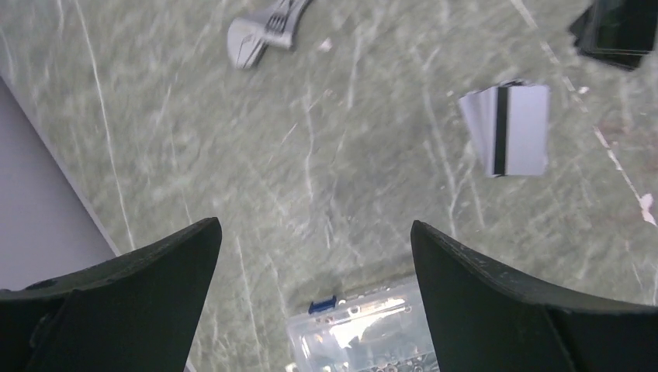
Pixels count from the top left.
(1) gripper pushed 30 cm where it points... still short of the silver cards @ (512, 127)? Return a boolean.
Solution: false
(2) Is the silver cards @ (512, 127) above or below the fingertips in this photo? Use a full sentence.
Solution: The silver cards @ (512, 127) appears above the fingertips in the photo.
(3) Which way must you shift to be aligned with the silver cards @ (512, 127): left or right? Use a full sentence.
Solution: With respect to the fingers, the silver cards @ (512, 127) is located on the right.
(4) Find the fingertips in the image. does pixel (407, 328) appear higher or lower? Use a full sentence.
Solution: Pixel (407, 328) is lower in the image.
